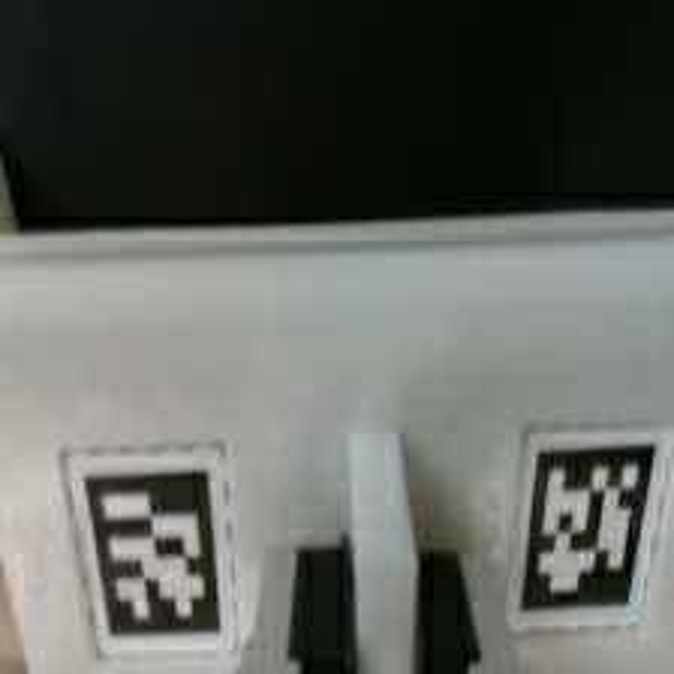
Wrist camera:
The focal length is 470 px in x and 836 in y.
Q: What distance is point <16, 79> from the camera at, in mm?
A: 127
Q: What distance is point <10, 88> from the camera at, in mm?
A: 128
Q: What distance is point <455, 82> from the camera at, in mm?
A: 120
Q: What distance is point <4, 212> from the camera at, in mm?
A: 131
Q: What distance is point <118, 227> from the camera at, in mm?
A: 135
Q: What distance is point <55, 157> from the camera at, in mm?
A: 131
